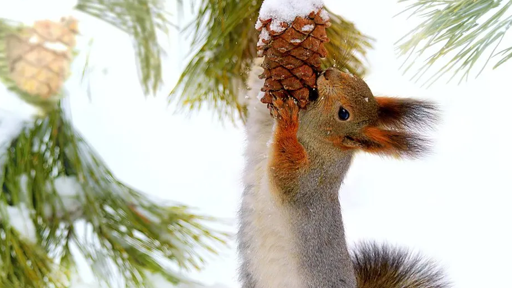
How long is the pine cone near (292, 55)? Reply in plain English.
It's 6.9 cm long.
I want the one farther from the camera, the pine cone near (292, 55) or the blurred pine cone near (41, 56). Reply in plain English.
The farther one is the blurred pine cone.
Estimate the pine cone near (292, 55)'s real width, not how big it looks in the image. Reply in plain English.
Best guess: 4.5 cm.
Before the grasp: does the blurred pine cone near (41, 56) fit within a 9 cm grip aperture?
Yes.
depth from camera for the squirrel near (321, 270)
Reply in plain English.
Maybe 75.1 cm.
